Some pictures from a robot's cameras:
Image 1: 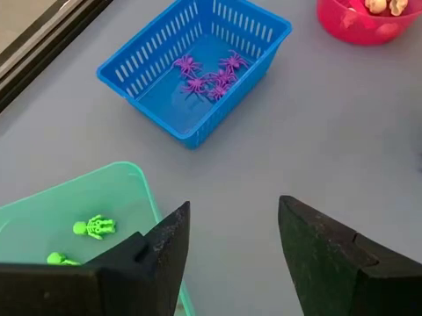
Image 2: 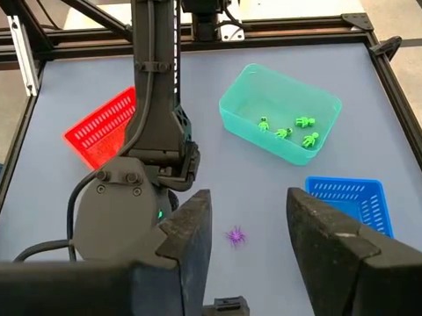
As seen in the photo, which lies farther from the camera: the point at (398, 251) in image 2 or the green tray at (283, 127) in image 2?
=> The green tray at (283, 127) in image 2, it's more distant.
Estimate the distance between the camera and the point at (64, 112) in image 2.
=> I'd say 57.6 centimetres.
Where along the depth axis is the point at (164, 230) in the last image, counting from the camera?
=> I'd estimate 7.2 centimetres.
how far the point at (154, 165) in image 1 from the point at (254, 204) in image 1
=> 10.2 centimetres or so.
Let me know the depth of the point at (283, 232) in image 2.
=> It's roughly 44.2 centimetres from the lens.
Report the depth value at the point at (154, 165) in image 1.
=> Its depth is about 27.5 centimetres.
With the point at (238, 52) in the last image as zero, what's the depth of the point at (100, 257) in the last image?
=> Depth difference is -44.1 centimetres.
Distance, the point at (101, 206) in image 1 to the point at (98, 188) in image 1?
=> Roughly 3.3 centimetres.
